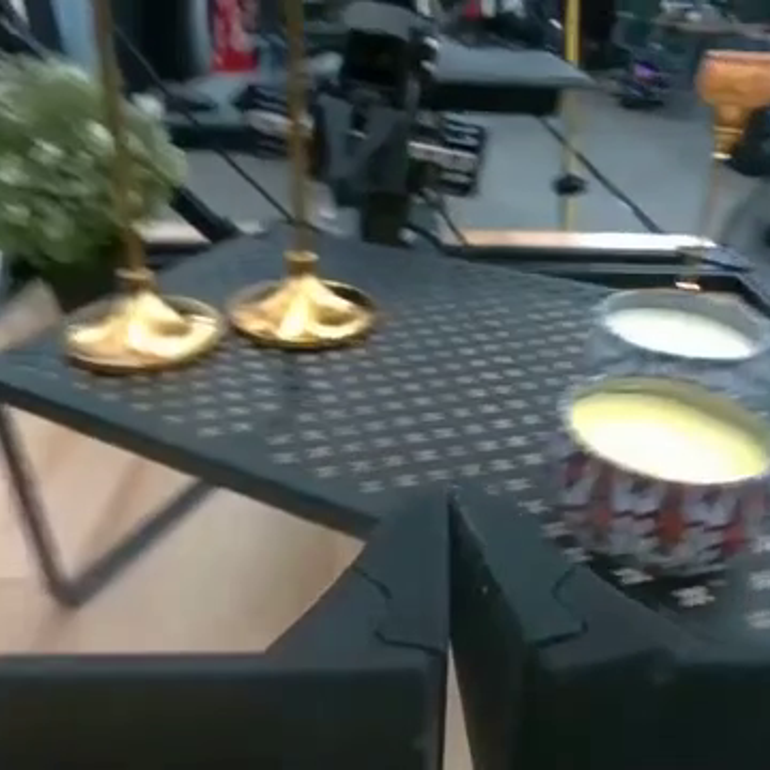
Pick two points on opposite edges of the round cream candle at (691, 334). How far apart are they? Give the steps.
Actual size ≈ 4.9 cm
Opposite edges: (606, 320), (753, 345)
Size in the image = √((753 - 606)² + (345 - 320)²) = 149 px
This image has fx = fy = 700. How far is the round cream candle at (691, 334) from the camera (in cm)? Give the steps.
Depth = focal length × actual size / size in the image = 700 × 4.9 / 149 = 23.0 cm
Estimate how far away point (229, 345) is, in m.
0.301
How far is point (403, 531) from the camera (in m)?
0.083
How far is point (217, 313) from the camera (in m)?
0.317
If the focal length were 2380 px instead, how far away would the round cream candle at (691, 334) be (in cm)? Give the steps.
Depth = focal length × actual size / size in the image = 2380 × 4.9 / 149 = 78.3 cm
